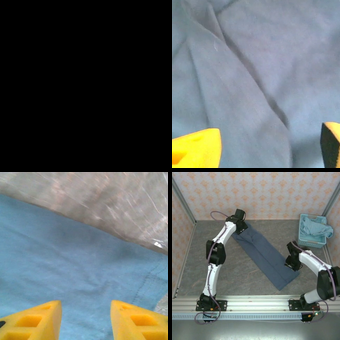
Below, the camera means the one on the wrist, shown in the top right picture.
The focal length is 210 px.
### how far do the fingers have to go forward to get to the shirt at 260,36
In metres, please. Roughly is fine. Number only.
0.09

